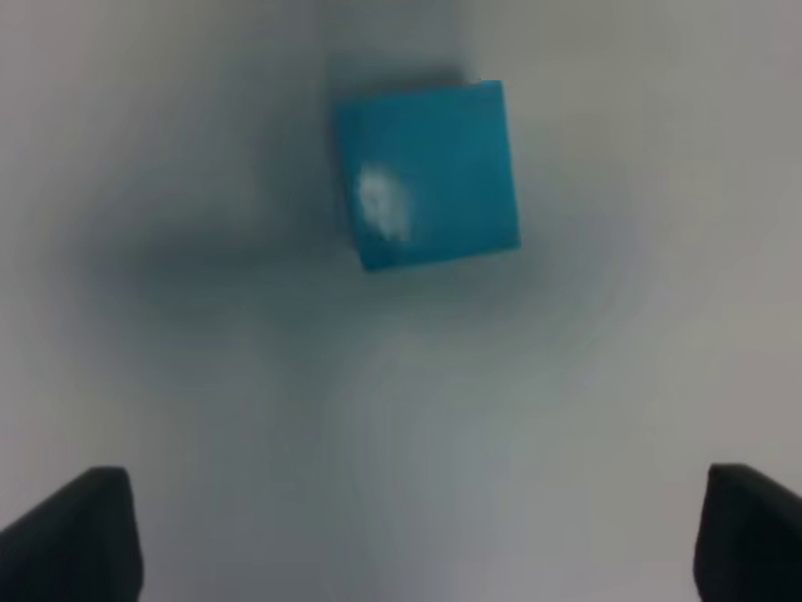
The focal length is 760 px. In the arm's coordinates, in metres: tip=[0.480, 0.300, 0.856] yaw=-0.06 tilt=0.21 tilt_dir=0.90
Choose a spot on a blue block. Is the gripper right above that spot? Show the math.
Blue block: at (424, 156)
Going straight down, the gripper lands at: (372, 324)
Error right in the image ≈ 0.011 m
Error up in the image ≈ 0.051 m
Image right, in the arm's axes = (cos(yaw), sin(yaw)) = (cos(-0.06), sin(-0.06)) = (0.998, -0.060)
Image up, in the arm's axes = (-sin(yaw), cos(yaw)) = (0.060, 0.998)
Move = error right × image right + error up × image up = 0.011 × (0.998, -0.060) + 0.051 × (0.060, 0.998) = (0.014, 0.050) m
Goal = tip + move = (0.480, 0.300) + (0.014, 0.050) = (0.494, 0.350) m
Distance to move = √(0.014² + 0.050²) = 0.052 m
Lined up (within 0.02 m)? 0.052 ≥ 0.02, so no
